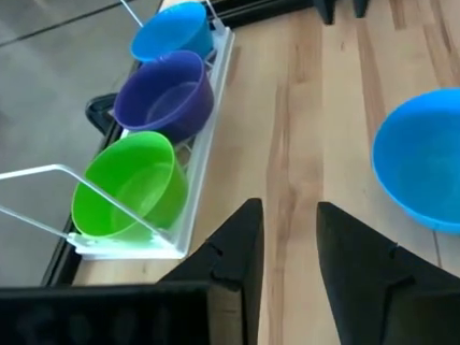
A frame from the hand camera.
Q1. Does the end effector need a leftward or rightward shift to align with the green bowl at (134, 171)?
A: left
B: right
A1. A

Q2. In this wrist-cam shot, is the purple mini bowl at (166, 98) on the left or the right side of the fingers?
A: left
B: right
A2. A

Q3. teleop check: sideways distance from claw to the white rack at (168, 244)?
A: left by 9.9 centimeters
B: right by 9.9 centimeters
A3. A

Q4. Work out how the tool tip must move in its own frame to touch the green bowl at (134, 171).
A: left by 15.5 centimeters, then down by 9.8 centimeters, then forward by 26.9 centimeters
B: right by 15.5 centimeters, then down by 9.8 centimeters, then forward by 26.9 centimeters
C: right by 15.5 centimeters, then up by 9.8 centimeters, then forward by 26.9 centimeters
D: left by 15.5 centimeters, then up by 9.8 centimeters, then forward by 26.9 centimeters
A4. A

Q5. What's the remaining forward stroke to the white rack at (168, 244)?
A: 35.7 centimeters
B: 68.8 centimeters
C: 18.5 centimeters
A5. C

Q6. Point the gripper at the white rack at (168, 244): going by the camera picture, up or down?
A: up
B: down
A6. B

